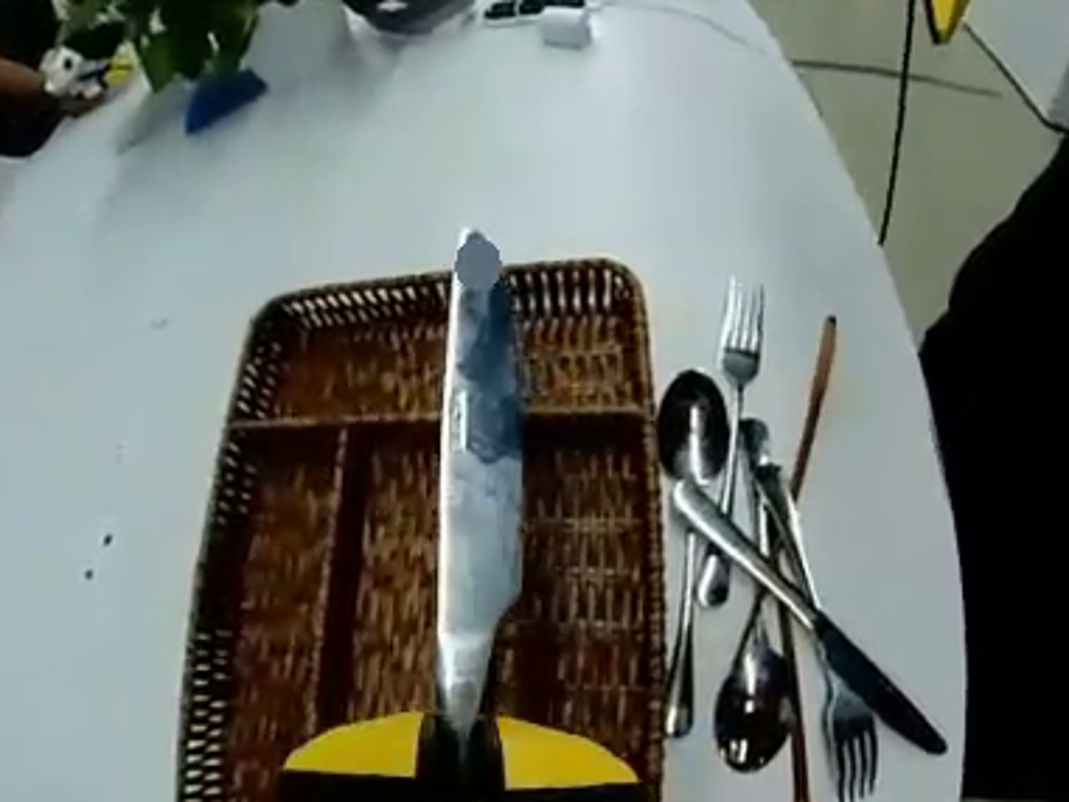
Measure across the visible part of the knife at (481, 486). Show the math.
True size ≈ 1.9 cm
Edge pixels: (439, 486), (523, 487)
Apparent size = √((523 − 439)² + (487 − 486)²) = 84 px
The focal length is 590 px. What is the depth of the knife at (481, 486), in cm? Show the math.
Distance from the camera = focal length × true size ÷ apparent size = 590 × 1.9 ÷ 84 = 13.3 cm
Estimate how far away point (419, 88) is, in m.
0.55
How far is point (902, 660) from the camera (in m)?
0.25
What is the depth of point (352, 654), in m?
0.32
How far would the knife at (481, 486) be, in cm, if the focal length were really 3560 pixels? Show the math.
Distance from the camera = focal length × true size ÷ apparent size = 3560 × 1.9 ÷ 84 = 80.5 cm
